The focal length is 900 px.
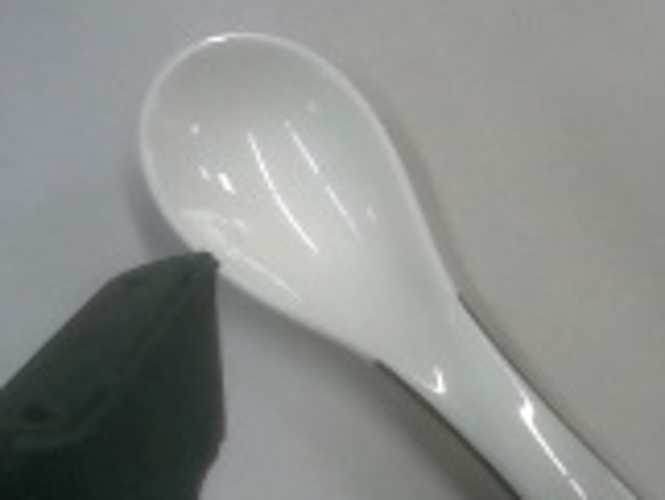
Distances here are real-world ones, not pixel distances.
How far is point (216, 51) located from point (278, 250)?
38mm

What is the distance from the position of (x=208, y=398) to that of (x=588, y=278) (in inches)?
3.61

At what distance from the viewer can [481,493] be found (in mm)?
148

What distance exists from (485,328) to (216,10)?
9.6cm

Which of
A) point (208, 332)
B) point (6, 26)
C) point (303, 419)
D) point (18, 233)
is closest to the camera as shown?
point (208, 332)

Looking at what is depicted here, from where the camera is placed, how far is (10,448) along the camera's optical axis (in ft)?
0.220

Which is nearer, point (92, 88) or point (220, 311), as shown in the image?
point (220, 311)

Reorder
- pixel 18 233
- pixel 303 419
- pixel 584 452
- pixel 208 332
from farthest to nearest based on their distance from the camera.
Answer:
pixel 18 233 > pixel 303 419 > pixel 584 452 > pixel 208 332

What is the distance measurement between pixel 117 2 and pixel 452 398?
0.122m

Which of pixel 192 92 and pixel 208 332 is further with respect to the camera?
pixel 192 92

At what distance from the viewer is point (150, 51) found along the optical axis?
0.658 feet

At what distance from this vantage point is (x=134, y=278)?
9.6cm

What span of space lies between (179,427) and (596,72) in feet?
0.436

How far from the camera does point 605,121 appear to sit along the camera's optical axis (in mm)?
180

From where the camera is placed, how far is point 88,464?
0.068m

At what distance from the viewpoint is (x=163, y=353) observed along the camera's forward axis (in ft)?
0.272

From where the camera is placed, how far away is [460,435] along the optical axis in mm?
143

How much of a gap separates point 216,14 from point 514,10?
0.066m

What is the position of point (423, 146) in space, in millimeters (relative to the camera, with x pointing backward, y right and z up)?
(-182, 19, 21)

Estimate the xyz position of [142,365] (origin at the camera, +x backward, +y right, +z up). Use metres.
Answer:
(-0.079, -0.016, -0.010)

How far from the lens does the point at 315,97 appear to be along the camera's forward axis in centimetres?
17.2

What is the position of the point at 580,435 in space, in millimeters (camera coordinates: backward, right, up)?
(-151, 43, -32)
